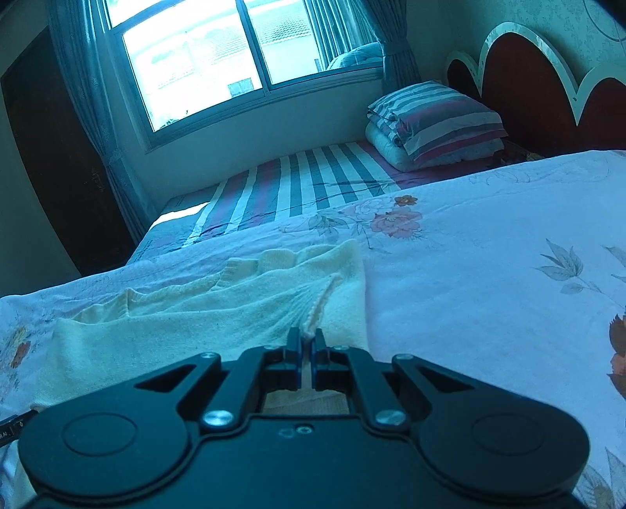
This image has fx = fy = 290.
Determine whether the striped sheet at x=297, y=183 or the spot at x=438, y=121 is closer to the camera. the spot at x=438, y=121
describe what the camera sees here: A black gripper is over a pale folded knit garment on a floral bedspread, with a striped bed, pillows and a curtained window behind.
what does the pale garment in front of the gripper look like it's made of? It looks like a soft knitted fabric.
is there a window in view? Yes, at the top.
